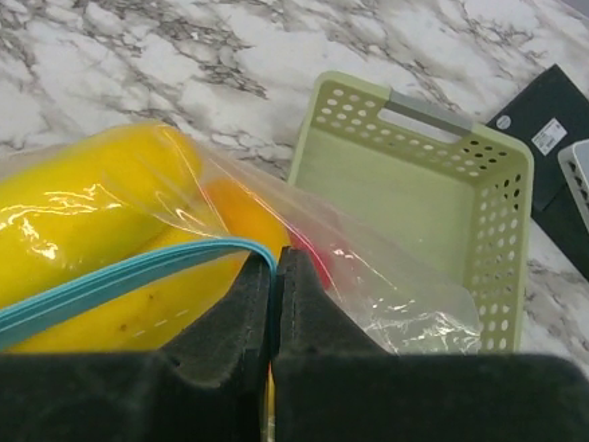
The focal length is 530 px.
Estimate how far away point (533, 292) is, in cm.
52.6
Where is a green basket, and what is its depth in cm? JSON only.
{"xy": [442, 183], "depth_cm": 53.1}
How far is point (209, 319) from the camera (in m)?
0.094
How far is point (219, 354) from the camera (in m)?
0.078
